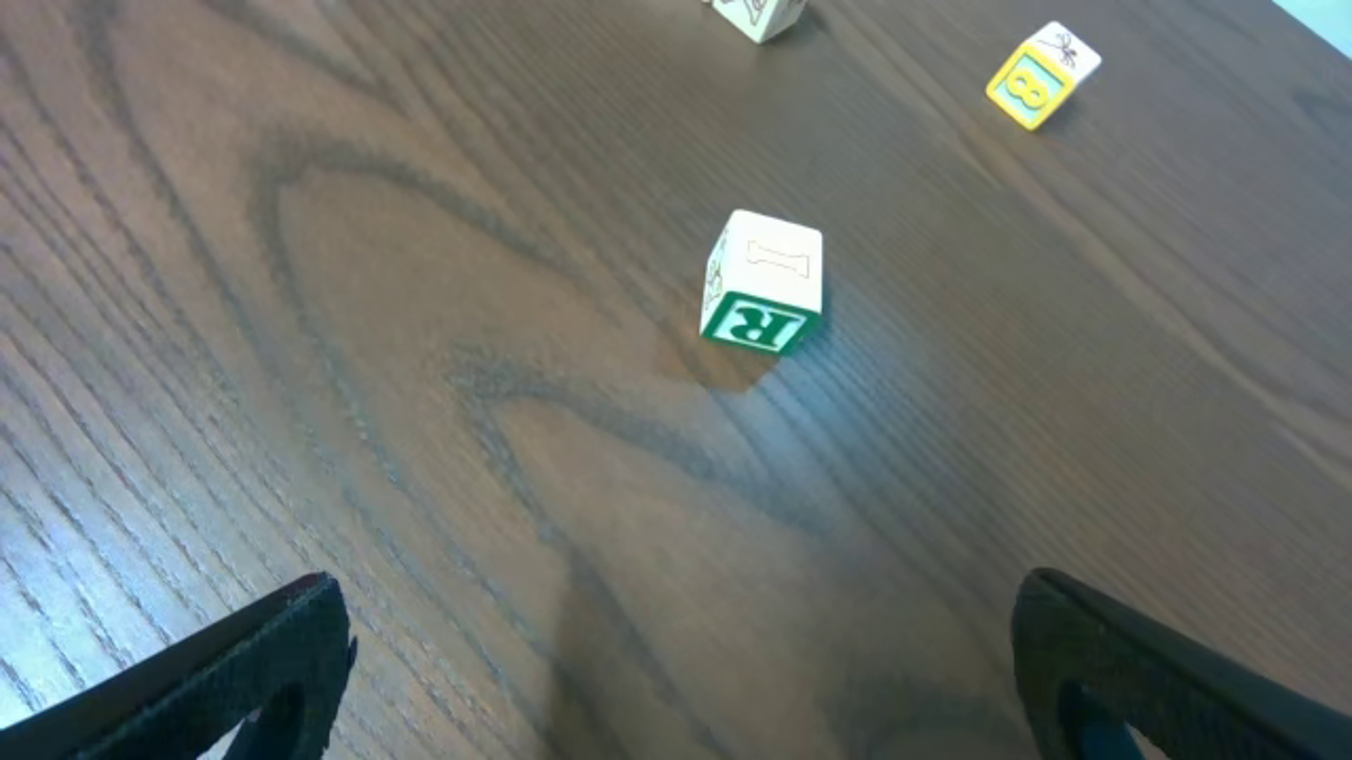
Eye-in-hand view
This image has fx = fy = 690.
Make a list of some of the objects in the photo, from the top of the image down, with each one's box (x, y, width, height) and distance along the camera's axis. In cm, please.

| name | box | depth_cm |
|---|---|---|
| yellow white letter block | [987, 21, 114, 110] | 29.6 |
| white toy block | [701, 209, 123, 146] | 20.2 |

